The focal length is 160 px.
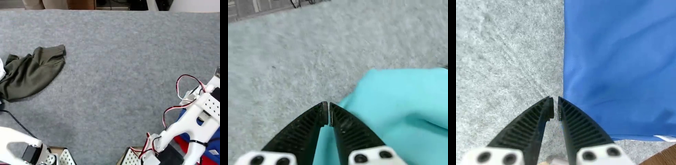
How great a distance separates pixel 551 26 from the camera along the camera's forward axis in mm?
177

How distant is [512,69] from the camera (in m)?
0.20

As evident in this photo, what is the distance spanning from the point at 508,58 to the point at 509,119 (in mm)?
86

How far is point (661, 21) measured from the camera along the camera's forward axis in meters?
0.14

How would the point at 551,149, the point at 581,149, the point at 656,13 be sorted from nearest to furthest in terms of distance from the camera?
the point at 581,149 < the point at 656,13 < the point at 551,149

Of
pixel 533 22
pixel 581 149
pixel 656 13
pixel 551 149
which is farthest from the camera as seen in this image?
pixel 551 149

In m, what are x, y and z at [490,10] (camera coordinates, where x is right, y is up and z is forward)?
(-0.082, 0.077, 0.174)

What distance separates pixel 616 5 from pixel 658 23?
0.138 feet

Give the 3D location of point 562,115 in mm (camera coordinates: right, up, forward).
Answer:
(-1, -27, 118)

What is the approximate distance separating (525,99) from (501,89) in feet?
0.11

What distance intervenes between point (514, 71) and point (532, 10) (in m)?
0.07

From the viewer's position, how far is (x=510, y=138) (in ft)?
0.29

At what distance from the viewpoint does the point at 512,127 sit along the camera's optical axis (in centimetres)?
9.5

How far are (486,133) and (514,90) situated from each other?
7.9 cm

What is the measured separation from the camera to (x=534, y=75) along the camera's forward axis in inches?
7.73

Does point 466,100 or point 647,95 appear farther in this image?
point 466,100

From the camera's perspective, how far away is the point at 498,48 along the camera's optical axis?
18.7cm

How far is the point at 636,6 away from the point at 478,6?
0.538 feet

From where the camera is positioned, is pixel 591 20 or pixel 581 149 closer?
pixel 581 149

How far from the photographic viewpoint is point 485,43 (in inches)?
7.29

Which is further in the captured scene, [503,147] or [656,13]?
[656,13]

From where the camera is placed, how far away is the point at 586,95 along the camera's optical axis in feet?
0.54

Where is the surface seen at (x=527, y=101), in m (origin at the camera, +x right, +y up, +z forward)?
(-0.048, -0.029, 0.208)
